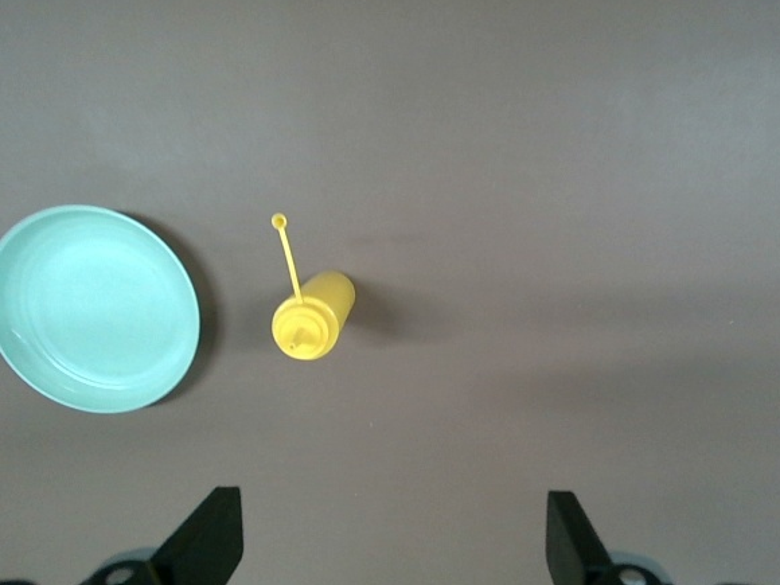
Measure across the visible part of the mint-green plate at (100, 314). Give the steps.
Physical size ≈ 19.8 cm
Edge pixels: (100, 209), (100, 412)
Apparent size = 412 - 209 = 203 px
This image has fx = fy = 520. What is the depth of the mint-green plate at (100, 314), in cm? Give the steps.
Depth = focal length · physical size / apparent size = 520 · 19.8 / 203 = 50.7 cm
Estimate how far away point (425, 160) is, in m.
0.486
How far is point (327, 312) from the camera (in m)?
0.377
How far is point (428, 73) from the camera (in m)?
0.470
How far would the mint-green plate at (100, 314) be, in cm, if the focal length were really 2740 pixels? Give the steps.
Depth = focal length · physical size / apparent size = 2740 · 19.8 / 203 = 267.3 cm
